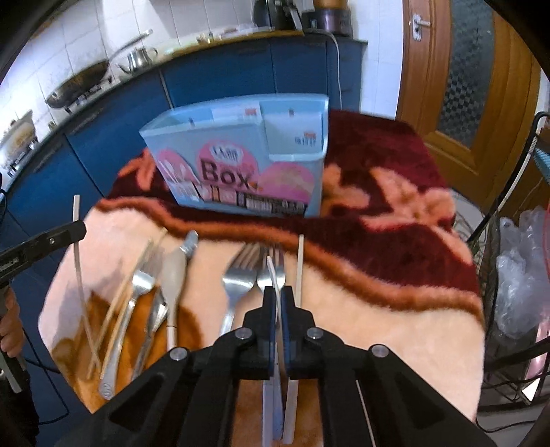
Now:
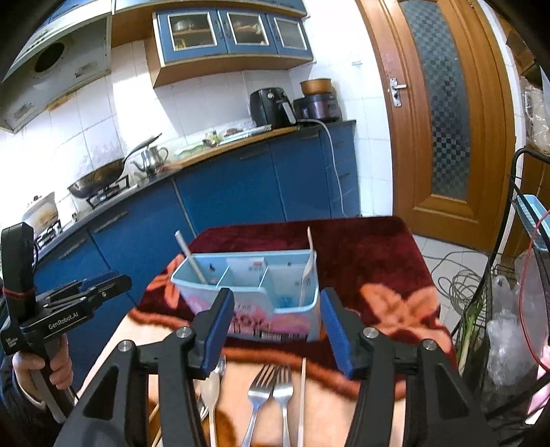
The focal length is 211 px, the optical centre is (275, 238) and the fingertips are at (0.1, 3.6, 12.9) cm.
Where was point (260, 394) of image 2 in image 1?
[240, 281]
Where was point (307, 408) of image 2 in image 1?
[306, 305]
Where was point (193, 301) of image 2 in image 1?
[164, 159]
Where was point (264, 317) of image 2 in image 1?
[253, 172]
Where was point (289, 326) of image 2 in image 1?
[285, 187]
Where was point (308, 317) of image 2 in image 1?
[313, 174]
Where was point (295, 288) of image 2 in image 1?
[296, 146]
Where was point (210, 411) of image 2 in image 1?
[170, 309]
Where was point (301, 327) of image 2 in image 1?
[301, 191]
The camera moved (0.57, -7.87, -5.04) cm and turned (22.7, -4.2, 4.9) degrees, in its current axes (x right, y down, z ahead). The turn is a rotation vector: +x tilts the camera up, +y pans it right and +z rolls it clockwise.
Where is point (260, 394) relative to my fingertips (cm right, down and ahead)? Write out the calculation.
Match in image 1: (240, 281)
Lens distortion: too large to triangulate
Depth by eye ≈ 18.9 cm
Right of the camera ≈ -1.7 cm
Down from the camera ≈ 17.4 cm
Offset = (right, down, depth) − fingertips = (-1.7, 17.4, 18.9) − (0.1, 3.6, 12.9) = (-1.8, 13.8, 6.0) cm
Between the fingers? no
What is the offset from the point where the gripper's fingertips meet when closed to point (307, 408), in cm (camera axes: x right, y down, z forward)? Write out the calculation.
Match in image 1: (306, 305)
Lens distortion: too large to triangulate
Depth by eye ≈ 17.5 cm
Right of the camera ≈ 3.5 cm
Down from the camera ≈ 18.7 cm
Offset = (right, down, depth) − fingertips = (3.5, 18.7, 17.5) − (0.1, 3.6, 12.9) = (3.4, 15.1, 4.6) cm
Between the fingers? no
